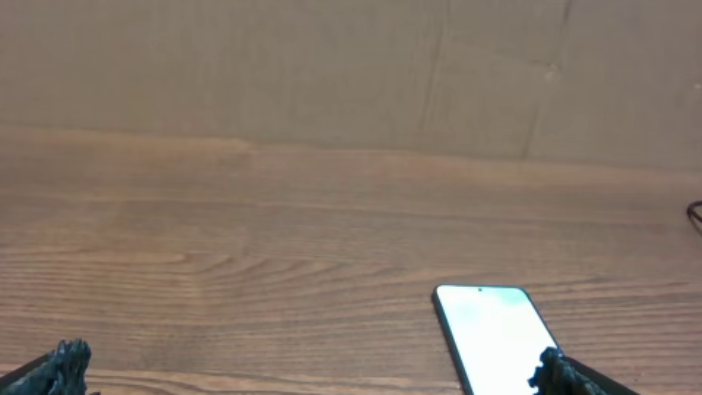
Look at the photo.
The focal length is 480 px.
By how much does the camera's distance to the brown cardboard wall at x=287, y=46 exceed its distance to the spot at x=304, y=214 (millimeters)? Just about 95 millimetres.
By how much does the camera's distance to the spot at x=401, y=29 exceed its distance to the spot at x=182, y=256 (millimeters)? Just about 181 millimetres.
By how much does the camera's distance to the spot at x=182, y=174 exceed its distance to the spot at x=462, y=268 (millimeters)? Just about 89 millimetres.
What's the spatial distance between the brown cardboard wall at x=287, y=46 and the spot at x=231, y=28 (millimeters)? Around 67 millimetres, point to point.
How far away from the viewer does the spot at x=231, y=28 sit (millimeters)? Depth: 542 millimetres.
